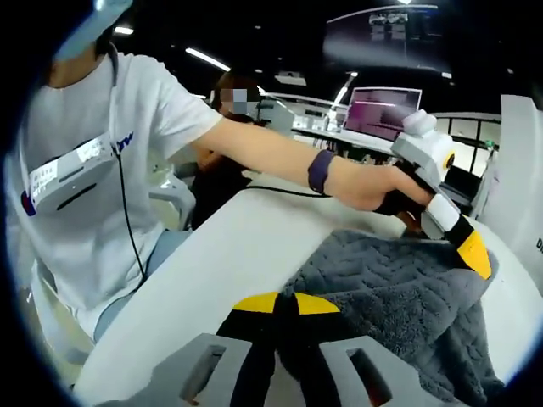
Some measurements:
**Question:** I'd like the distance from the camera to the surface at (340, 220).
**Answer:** Around 28.1 cm

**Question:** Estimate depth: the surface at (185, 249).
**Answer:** Around 17.2 cm

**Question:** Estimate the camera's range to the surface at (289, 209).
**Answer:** Around 29.2 cm

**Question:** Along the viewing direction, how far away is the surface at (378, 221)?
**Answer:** Around 30.2 cm

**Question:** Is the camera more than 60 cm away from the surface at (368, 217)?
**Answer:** No

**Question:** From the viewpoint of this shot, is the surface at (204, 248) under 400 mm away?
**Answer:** Yes

